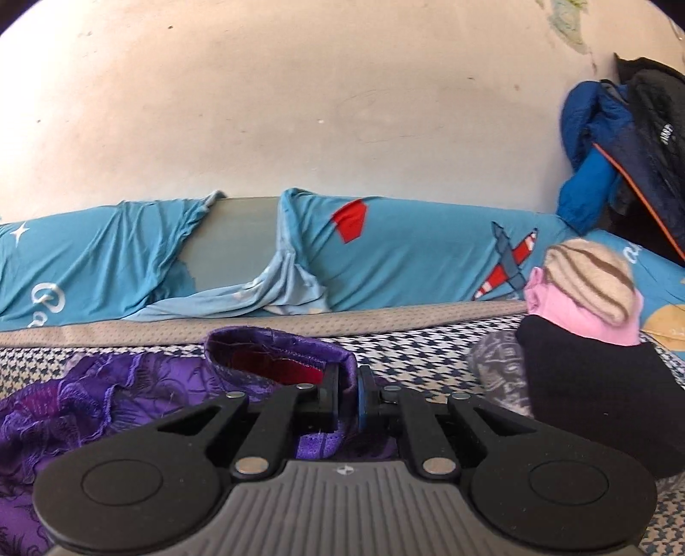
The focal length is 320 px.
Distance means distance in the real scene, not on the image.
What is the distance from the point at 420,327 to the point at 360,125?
336mm

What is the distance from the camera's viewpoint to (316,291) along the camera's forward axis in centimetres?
42.1

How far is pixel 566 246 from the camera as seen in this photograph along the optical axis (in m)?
0.471

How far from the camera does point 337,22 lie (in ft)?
1.250

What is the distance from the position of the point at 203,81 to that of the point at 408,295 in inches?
18.36

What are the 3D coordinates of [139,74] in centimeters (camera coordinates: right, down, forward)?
(-32.3, -35.2, 33.3)

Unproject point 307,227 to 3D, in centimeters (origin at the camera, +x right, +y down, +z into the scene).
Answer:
(-4.9, -9.3, 42.0)

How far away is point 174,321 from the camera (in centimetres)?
36.9

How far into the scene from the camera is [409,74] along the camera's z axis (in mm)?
449

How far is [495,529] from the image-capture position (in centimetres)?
3.7

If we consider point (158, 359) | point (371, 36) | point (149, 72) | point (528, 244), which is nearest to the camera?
point (158, 359)

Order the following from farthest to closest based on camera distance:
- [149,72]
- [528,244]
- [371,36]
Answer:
[528,244] → [371,36] → [149,72]

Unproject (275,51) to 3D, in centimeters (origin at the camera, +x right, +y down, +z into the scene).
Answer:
(-10.7, -38.4, 38.2)

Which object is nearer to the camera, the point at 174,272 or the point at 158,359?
the point at 158,359

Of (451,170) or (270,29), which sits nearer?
(270,29)

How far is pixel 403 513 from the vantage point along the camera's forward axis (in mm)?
44

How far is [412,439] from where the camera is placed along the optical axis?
6.6 centimetres

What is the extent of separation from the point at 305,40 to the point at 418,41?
7.94 inches

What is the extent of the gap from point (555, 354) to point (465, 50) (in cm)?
56.6

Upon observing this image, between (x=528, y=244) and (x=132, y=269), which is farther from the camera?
(x=528, y=244)

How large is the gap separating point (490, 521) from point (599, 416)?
0.245 metres

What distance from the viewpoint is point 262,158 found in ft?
1.483

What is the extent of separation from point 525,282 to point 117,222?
0.685m
